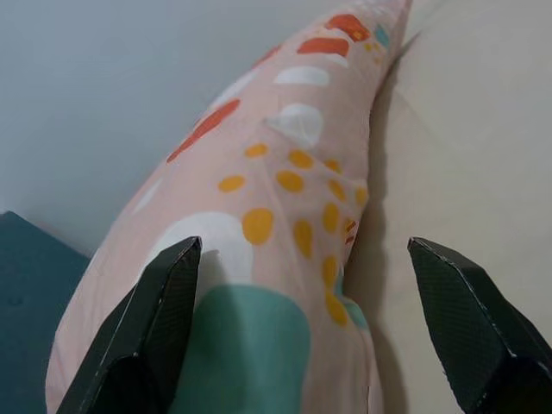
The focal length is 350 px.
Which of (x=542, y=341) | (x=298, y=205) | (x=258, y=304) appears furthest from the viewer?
(x=298, y=205)

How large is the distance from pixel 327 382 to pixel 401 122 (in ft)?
1.025

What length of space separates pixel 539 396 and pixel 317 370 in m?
0.055

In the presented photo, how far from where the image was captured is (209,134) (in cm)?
20.4

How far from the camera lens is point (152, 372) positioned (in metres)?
0.071

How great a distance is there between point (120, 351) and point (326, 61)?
26.5 cm

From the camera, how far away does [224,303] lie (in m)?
0.103

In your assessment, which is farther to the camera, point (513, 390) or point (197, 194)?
point (197, 194)

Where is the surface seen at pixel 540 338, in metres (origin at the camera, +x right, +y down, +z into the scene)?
(0.052, 0.027, 0.068)

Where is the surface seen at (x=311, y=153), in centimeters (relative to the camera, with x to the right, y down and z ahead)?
(2.0, -2.7, 19.3)

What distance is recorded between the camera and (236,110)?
0.746ft

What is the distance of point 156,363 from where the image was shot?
2.86 inches

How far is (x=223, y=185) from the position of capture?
0.482 feet

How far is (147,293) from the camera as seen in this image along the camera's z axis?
0.079m

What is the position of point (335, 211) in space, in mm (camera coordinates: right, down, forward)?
(29, 5, 169)

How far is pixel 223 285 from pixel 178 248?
0.061ft

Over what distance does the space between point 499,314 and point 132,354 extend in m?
0.075

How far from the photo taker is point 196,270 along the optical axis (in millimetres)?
106

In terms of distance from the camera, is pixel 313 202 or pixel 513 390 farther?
pixel 313 202

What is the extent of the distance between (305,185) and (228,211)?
0.045 meters

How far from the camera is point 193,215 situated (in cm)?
13.8

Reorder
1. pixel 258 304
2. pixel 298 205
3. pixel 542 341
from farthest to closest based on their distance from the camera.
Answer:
pixel 298 205 → pixel 258 304 → pixel 542 341

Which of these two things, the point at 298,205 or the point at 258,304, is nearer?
the point at 258,304
